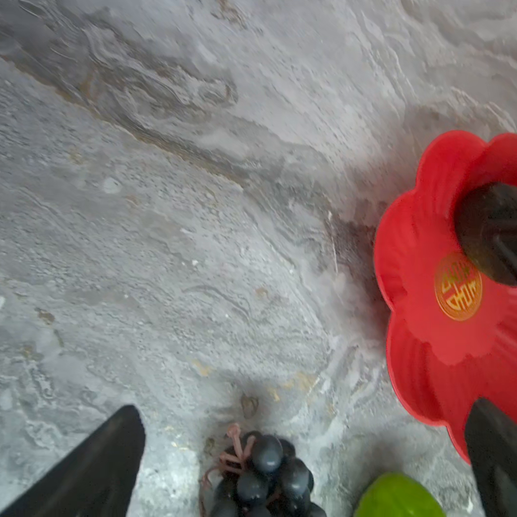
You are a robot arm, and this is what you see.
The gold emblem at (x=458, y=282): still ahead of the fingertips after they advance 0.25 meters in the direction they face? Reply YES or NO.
NO.

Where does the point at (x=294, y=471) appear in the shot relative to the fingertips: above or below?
Below.

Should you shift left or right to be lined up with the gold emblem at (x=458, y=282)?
Right.

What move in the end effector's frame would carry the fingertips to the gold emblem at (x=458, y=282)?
0.151 meters to the right, 0.094 meters down, 0.198 meters forward.

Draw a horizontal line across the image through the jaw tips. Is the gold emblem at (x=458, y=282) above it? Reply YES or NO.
YES.

